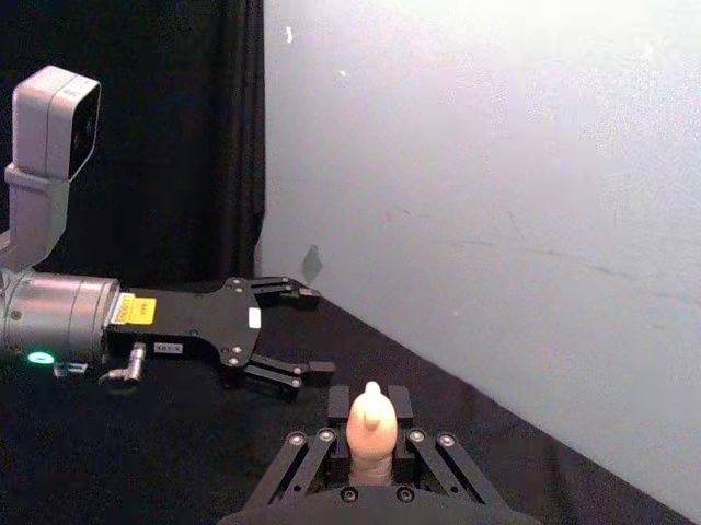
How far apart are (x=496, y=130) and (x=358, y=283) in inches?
12.40

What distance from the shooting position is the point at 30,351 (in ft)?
0.846

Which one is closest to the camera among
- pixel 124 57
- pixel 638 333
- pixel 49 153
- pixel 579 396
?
pixel 49 153

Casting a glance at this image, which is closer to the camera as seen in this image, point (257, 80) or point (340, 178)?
point (340, 178)

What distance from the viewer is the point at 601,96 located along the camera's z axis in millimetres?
375

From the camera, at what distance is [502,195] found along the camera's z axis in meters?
0.462

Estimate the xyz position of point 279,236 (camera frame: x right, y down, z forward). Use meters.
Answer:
(-0.139, -0.053, 0.881)

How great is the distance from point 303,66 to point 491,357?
1.894 feet

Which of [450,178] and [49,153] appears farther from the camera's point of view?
[450,178]

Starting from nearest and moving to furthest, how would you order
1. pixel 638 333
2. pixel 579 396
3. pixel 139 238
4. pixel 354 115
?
1. pixel 638 333
2. pixel 579 396
3. pixel 354 115
4. pixel 139 238

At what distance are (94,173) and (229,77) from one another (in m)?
0.317

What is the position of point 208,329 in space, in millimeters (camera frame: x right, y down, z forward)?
(-93, 45, 287)

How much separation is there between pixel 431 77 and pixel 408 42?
0.067m

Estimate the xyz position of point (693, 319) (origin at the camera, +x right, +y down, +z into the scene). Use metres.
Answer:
(0.271, 0.045, 0.335)

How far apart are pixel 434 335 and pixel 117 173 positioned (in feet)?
2.173

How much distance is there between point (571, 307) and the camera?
0.412m

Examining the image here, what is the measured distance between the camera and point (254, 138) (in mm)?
887

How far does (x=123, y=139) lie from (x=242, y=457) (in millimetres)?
684

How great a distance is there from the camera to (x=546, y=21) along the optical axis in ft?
1.337

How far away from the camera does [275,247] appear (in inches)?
35.56

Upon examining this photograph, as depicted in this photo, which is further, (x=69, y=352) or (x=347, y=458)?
(x=69, y=352)

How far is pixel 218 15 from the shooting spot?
0.843 metres

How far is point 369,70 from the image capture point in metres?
0.618
